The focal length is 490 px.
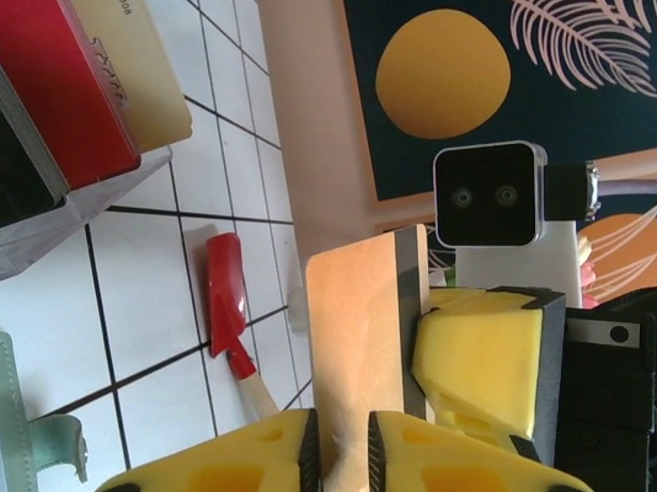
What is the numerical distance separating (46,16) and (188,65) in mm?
264

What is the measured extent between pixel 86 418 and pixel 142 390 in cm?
4.7

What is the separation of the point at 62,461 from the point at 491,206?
215mm

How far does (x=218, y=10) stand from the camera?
51.3 cm

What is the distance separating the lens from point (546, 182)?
0.19m

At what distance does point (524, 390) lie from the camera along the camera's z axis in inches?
4.86

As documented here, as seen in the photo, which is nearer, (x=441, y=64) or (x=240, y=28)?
(x=240, y=28)

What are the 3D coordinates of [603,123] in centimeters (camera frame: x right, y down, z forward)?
(35.3, -15.7, 61.5)

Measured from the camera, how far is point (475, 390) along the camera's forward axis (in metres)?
0.12

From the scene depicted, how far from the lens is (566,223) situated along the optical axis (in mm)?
191

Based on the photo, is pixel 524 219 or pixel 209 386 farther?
pixel 209 386

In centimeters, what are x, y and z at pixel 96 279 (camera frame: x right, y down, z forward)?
(-12.6, 1.9, 26.6)

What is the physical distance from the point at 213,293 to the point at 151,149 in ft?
0.56

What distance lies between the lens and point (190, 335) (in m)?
0.35

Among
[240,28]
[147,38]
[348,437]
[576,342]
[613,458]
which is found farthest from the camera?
[240,28]

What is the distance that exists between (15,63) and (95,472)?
19.0 centimetres

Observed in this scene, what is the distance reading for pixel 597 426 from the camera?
0.16 m

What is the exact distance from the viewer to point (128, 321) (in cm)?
28.7

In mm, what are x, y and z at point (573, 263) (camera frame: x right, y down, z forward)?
(98, 7, 191)

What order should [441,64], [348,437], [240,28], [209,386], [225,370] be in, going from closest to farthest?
[348,437], [209,386], [225,370], [240,28], [441,64]

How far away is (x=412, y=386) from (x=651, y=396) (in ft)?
0.32

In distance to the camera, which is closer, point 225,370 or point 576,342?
point 576,342

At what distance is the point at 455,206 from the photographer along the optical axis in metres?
0.21
